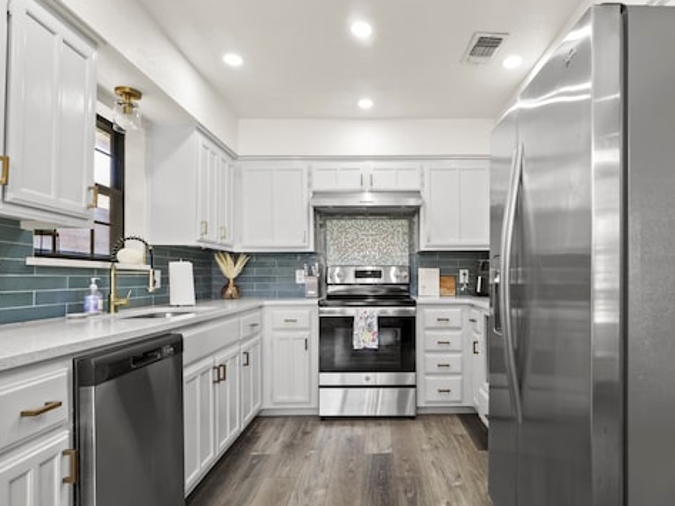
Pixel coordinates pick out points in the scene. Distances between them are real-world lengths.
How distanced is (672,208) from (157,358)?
70.7 inches

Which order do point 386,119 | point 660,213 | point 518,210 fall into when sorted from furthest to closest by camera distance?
1. point 386,119
2. point 518,210
3. point 660,213

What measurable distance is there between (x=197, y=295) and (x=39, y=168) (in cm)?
228

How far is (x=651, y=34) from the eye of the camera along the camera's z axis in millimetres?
994

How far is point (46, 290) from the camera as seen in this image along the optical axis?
2225 millimetres

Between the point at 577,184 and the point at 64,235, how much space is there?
249cm

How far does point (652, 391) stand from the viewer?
0.95 m

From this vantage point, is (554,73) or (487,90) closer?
(554,73)

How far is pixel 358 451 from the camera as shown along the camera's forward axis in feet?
9.43

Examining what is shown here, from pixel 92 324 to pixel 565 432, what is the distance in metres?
1.90

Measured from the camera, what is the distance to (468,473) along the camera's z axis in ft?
8.07

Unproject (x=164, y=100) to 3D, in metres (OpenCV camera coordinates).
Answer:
(-1.02, -0.91, 2.85)

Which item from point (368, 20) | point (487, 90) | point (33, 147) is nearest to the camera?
point (33, 147)

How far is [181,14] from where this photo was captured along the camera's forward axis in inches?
102

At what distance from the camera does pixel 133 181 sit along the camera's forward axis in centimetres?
328

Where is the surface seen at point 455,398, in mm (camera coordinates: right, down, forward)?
(982, 1200, 3558)

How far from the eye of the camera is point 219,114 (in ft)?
12.0

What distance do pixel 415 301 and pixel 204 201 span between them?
180 centimetres

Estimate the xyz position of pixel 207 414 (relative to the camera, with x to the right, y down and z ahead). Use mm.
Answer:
(-689, 873, 2463)

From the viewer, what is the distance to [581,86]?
3.52 ft

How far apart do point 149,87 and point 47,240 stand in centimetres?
97

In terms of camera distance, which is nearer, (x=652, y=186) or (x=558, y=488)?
(x=652, y=186)

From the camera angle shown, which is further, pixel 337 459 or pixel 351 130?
pixel 351 130
